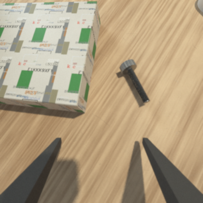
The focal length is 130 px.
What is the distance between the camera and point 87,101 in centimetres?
16.1

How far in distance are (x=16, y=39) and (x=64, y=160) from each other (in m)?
0.155

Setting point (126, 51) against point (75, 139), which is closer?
point (75, 139)

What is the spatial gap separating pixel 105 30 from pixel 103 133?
0.476 ft

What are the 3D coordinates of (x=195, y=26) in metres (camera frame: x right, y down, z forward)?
(0.124, -0.098, 0.173)

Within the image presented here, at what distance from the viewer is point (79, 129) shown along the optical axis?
154 mm

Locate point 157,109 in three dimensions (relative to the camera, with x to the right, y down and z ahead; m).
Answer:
(0.063, 0.009, 0.149)

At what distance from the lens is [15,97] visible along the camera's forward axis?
0.137 metres

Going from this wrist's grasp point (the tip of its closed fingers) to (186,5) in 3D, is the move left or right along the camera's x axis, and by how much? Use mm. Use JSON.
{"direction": "right", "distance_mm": 119}

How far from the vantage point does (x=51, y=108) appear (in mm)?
163

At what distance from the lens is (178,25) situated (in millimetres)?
177

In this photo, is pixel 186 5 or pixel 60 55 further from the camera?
pixel 186 5

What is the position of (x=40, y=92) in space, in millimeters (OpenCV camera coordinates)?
(-62, -9, 135)

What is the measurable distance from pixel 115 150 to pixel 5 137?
0.135 meters

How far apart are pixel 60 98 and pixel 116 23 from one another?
0.462ft

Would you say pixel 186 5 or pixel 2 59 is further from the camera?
pixel 186 5

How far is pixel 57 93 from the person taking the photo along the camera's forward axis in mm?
132

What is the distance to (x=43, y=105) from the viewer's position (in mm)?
146

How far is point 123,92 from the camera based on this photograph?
0.160 m

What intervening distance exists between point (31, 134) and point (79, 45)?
0.391 feet

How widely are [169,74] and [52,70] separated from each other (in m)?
0.136

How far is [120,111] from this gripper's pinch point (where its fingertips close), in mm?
42

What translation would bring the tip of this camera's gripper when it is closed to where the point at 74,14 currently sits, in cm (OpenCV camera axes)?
(-3.3, -14.4, 3.0)

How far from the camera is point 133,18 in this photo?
19.0 cm
